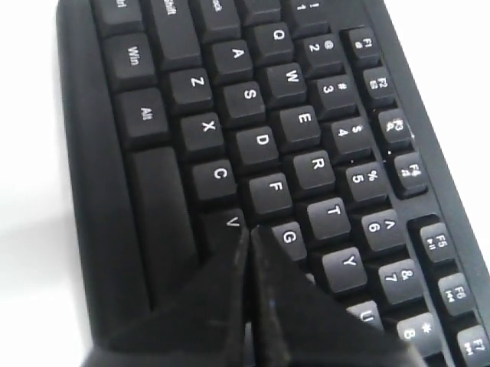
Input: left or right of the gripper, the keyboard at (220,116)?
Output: Should be left.
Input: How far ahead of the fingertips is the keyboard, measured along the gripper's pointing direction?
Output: About 1.7 inches along the axis.
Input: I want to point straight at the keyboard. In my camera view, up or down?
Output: Looks like up.
